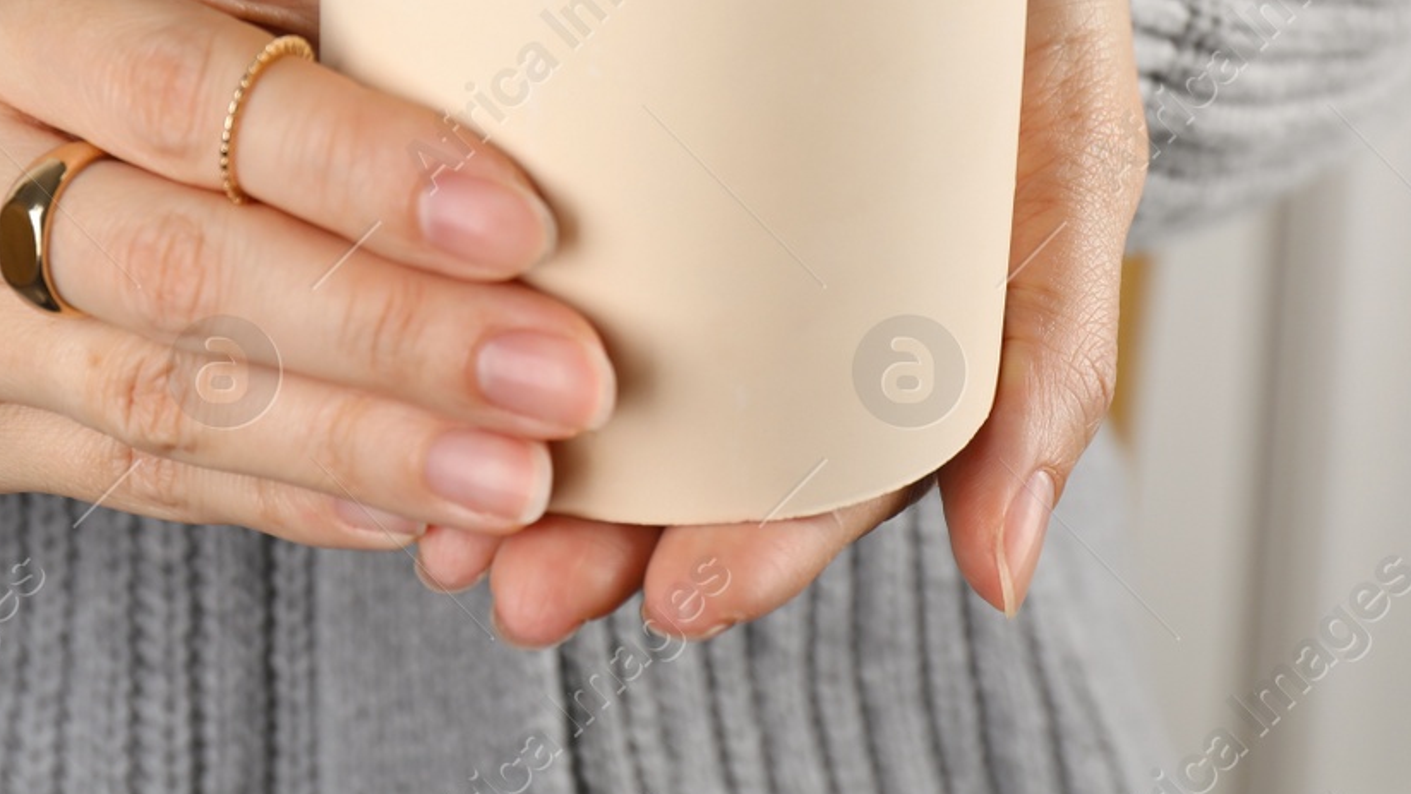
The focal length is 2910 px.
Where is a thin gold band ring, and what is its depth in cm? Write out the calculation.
Pixel: (242, 95)
Endpoints: (225, 198), (283, 38)
Size in pixels = √((283 − 225)² + (198 − 38)²) = 170 px
Real size ≈ 2.1 cm
Distance from the camera = focal length × real size ÷ size in pixels = 2910 × 2.1 ÷ 170 = 35.9 cm
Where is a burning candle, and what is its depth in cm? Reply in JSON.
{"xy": [712, 71], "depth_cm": 33.5}
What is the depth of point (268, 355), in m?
0.367
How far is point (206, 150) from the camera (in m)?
0.360
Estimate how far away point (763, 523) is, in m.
0.374
